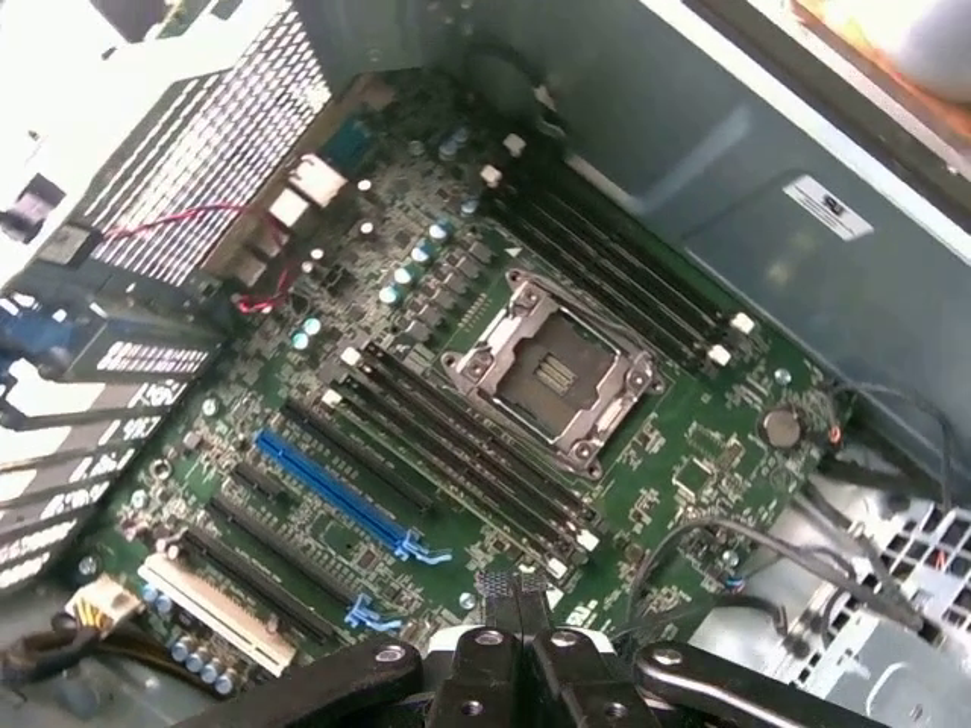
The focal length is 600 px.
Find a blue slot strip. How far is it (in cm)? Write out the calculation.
Location: (386, 531)
Opposite edges: (256, 440), (436, 563)
Span in pixels = √((436 - 256)² + (563 - 440)²) = 218 px
Actual span ≈ 10.9 cm
Distance from the camera = focal length × actual span / span in pixels = 600 × 10.9 / 218 = 30.0 cm
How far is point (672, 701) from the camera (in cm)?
8.8
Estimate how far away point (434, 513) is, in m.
0.311
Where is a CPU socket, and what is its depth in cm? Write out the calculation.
Location: (548, 367)
Opposite edges: (488, 326), (621, 419)
Span in pixels = √((621 - 488)² + (419 - 326)²) = 162 px
Actual span ≈ 8.4 cm
Distance from the camera = focal length × actual span / span in pixels = 600 × 8.4 / 162 = 31.1 cm
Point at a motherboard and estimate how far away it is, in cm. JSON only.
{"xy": [493, 379], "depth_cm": 30.5}
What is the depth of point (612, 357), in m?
0.314
